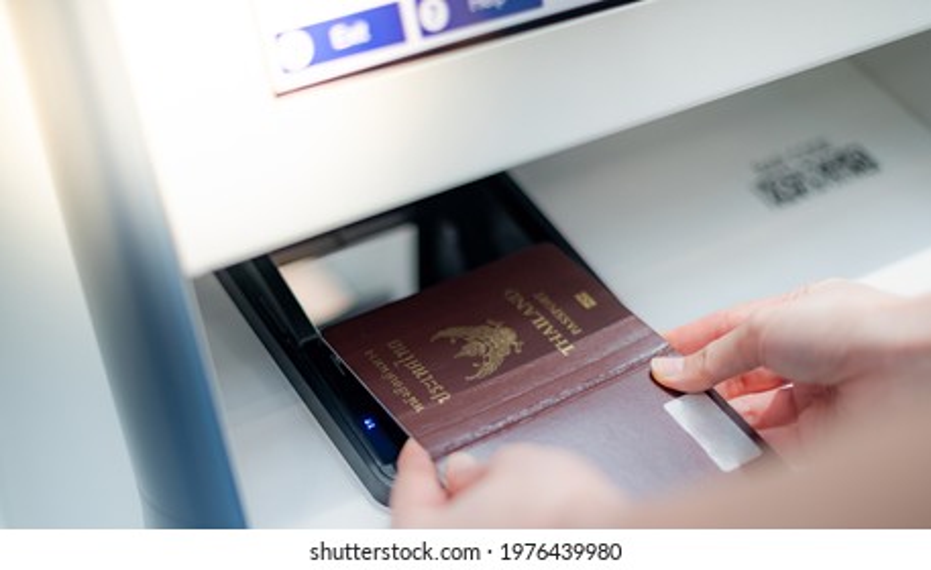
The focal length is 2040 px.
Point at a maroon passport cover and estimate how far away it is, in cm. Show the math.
Pixel: (524, 367)
Edges: (333, 326), (712, 461)
Apparent size = √((712 − 333)² + (461 − 326)²) = 402 px
True size ≈ 19.1 cm
Distance from the camera = focal length × true size / apparent size = 2040 × 19.1 / 402 = 96.9 cm
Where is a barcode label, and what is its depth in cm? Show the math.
Pixel: (811, 172)
Edges: (754, 186), (872, 157)
Apparent size = √((872 − 754)² + (186 − 157)²) = 122 px
True size ≈ 6.6 cm
Distance from the camera = focal length × true size / apparent size = 2040 × 6.6 / 122 = 110.4 cm
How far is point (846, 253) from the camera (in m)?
1.060
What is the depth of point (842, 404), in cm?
99.3
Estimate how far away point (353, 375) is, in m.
0.967
